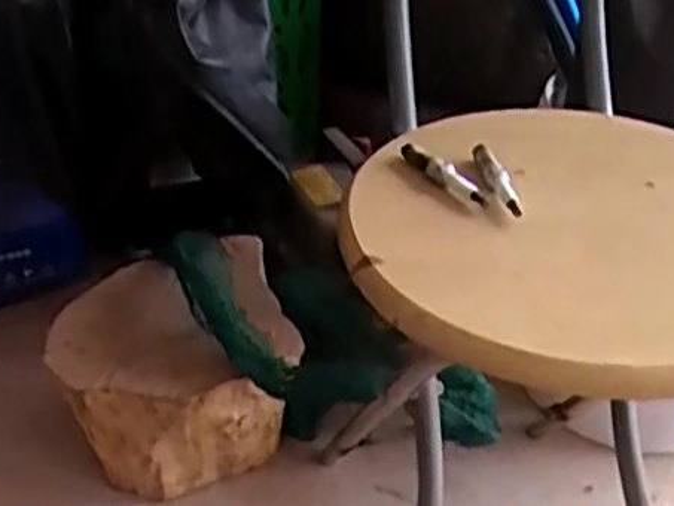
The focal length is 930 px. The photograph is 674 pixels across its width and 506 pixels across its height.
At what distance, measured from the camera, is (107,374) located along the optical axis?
32.52 inches

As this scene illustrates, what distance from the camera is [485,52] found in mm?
1177

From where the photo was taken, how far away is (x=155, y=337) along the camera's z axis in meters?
0.847

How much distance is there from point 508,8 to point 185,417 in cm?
65.1

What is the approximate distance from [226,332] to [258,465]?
187 mm

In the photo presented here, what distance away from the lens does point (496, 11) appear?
3.753 ft

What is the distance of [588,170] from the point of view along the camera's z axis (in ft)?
1.957

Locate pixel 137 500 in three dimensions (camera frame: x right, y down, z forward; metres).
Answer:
(-0.191, 0.238, 0.900)

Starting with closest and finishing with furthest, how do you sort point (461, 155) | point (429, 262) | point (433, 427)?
point (429, 262), point (461, 155), point (433, 427)

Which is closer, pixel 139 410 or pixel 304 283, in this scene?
pixel 139 410

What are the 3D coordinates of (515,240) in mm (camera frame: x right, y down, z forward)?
(104, -7, 537)

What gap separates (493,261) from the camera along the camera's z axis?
1.704 ft

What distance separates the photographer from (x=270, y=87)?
104.7 cm

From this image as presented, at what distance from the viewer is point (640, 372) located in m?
0.440

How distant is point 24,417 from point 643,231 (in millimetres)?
683

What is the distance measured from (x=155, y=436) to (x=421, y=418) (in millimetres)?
283

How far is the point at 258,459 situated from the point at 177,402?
163 millimetres

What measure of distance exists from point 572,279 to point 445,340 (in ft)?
0.301

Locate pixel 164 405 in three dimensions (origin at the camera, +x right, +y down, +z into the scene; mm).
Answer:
(-148, 131, 802)

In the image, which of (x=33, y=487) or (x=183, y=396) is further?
(x=33, y=487)

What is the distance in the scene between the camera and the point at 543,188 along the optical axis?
0.578m

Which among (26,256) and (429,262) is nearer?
(429,262)

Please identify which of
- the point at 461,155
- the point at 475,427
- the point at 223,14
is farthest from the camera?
the point at 223,14
